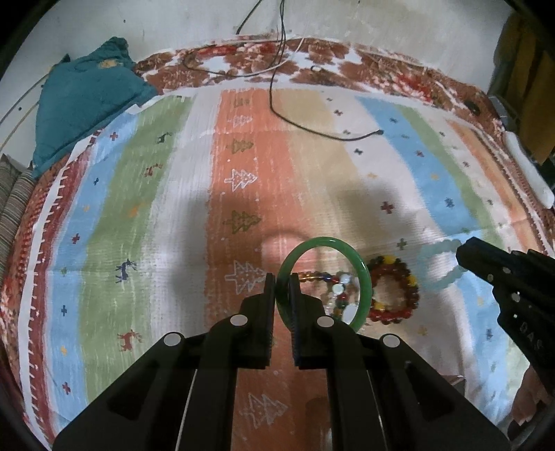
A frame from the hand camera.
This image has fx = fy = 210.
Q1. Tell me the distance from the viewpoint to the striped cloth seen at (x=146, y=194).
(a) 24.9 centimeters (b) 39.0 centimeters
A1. (a)

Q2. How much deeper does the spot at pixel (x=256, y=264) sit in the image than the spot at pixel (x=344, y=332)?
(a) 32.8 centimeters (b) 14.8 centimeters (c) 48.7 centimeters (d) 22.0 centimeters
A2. (b)

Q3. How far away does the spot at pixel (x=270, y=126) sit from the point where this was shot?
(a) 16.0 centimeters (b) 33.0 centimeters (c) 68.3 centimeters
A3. (b)

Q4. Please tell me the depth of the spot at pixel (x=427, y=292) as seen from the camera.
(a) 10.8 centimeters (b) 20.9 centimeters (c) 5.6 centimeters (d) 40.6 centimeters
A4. (b)

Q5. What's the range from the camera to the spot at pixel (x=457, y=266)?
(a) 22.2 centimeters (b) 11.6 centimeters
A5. (a)

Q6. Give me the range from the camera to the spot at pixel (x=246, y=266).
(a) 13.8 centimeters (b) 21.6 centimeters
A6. (b)

